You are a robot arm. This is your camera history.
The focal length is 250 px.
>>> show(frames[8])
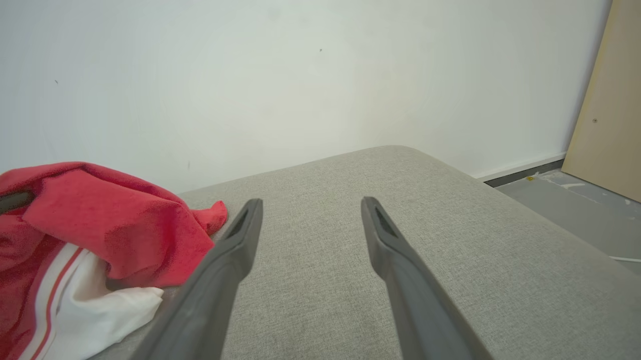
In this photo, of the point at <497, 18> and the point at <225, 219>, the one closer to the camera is the point at <225, 219>.
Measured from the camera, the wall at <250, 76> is 57.1 cm away.
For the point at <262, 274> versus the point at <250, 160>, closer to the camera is the point at <262, 274>.
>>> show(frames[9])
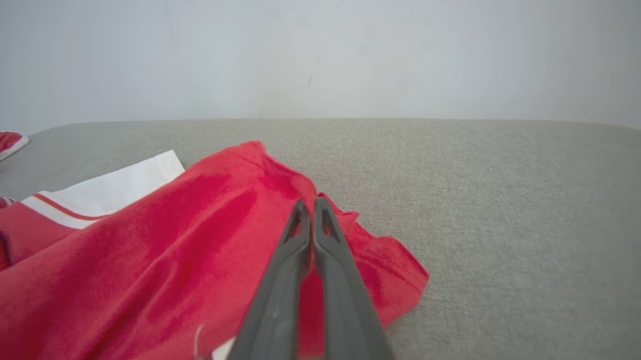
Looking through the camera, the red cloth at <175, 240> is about 15.2 cm away.
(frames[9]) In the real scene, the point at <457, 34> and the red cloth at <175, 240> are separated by 50.1 cm, point to point.
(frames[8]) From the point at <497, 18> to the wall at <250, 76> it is 67.2 cm.
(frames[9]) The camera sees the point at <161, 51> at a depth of 49.6 cm.
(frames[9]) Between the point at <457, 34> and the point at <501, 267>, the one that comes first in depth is the point at <501, 267>.
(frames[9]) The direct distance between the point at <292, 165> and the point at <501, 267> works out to 18.6 cm.
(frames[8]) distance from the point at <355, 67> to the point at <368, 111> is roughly 11.8 cm
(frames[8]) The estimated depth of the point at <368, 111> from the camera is 67.1 cm.
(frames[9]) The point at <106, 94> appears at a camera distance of 58.6 cm.
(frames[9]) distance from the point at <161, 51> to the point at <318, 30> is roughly 33.4 cm
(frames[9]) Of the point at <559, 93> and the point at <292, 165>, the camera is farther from the point at <559, 93>.
